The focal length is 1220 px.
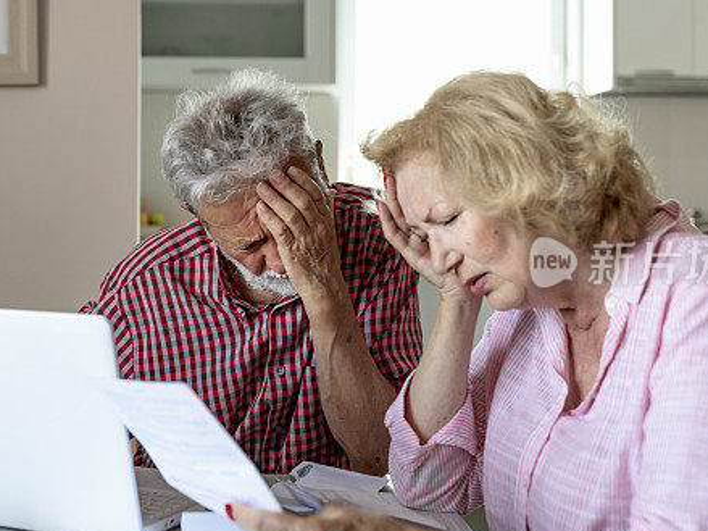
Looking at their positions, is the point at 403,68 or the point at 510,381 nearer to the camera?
the point at 510,381

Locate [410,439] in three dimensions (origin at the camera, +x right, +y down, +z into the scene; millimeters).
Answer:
(73, 228, 1608)

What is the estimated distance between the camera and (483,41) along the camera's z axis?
5.24 meters

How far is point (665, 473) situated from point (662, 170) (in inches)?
162

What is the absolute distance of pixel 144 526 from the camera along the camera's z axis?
1.33 meters

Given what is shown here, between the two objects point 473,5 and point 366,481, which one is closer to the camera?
point 366,481

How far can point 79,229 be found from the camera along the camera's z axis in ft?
9.38

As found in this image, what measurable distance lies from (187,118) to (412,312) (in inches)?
20.1

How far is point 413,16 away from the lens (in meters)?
5.19

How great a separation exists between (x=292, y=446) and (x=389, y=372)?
0.21 m

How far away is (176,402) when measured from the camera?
3.59 ft

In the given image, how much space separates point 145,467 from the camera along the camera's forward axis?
1.86m

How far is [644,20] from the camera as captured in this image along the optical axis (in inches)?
186

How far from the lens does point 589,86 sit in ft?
16.4

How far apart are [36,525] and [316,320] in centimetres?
67

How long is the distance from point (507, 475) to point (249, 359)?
60 cm

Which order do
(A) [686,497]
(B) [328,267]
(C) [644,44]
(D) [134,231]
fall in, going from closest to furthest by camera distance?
1. (A) [686,497]
2. (B) [328,267]
3. (D) [134,231]
4. (C) [644,44]

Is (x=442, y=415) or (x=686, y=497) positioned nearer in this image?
(x=686, y=497)

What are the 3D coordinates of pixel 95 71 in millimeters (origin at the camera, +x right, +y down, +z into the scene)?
(-613, -461, 2847)

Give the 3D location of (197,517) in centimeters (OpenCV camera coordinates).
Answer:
(-18, 29, 139)

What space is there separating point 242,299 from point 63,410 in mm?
819

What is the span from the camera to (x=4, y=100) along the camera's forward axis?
2821mm

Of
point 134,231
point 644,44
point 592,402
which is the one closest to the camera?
point 592,402
